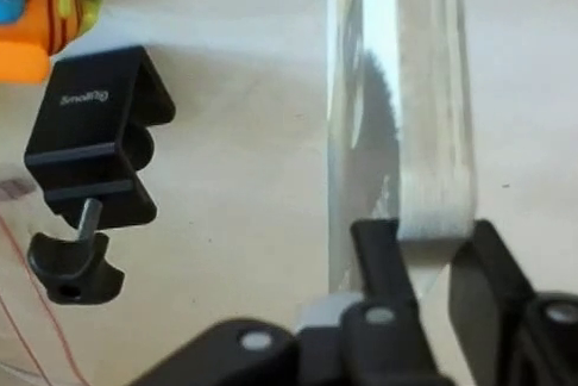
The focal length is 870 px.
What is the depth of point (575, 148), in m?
0.47
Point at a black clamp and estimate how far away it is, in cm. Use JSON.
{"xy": [108, 101], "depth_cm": 41.1}
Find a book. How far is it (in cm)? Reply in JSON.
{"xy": [400, 86], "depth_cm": 15.6}
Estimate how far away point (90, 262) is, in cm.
37.9
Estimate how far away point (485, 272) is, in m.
0.15
